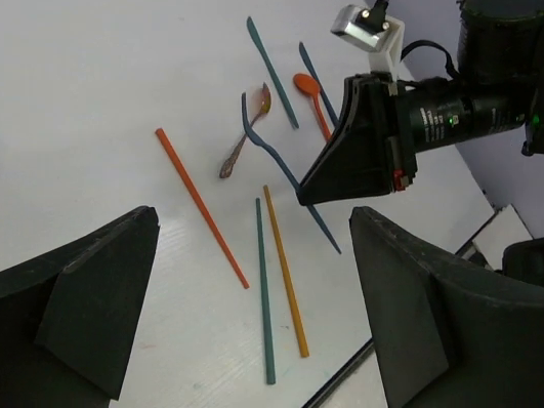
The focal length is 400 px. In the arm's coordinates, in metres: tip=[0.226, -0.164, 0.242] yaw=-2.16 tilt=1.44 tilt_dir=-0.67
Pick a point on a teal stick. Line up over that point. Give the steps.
Teal stick: at (258, 207)
Spot straight below the gripper: (109, 314)
Offset right in the image ≈ 0.139 m
Offset up in the image ≈ 0.127 m
Image right, in the arm's axes = (cos(yaw), sin(yaw)) = (cos(-2.16), sin(-2.16)) = (-0.556, -0.831)
Image up, in the arm's axes = (-sin(yaw), cos(yaw)) = (0.831, -0.556)
Move = offset right × image right + offset up × image up = 0.139 × (-0.556, -0.831) + 0.127 × (0.831, -0.556) = (0.028, -0.186) m
Target = tip + move = (0.226, -0.164) + (0.028, -0.186) = (0.254, -0.350) m
Length of the move = √(0.028² + (-0.186)²) = 0.188 m
Already lined up (within 0.02 m)? 0.188 ≥ 0.02, so no
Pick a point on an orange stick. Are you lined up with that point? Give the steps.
Orange stick: at (160, 133)
Spot straight below the gripper: (109, 314)
Offset right in the image ≈ 0.016 m
Offset up in the image ≈ 0.180 m
Image right, in the arm's axes = (cos(yaw), sin(yaw)) = (cos(-2.16), sin(-2.16)) = (-0.556, -0.831)
Image up, in the arm's axes = (-sin(yaw), cos(yaw)) = (0.831, -0.556)
Move = offset right × image right + offset up × image up = 0.016 × (-0.556, -0.831) + 0.180 × (0.831, -0.556) = (0.141, -0.113) m
Target = tip + move = (0.226, -0.164) + (0.141, -0.113) = (0.367, -0.277) m
Length of the move = √(0.141² + (-0.113)²) = 0.181 m
Lined up (within 0.02 m)? 0.181 ≥ 0.02, so no
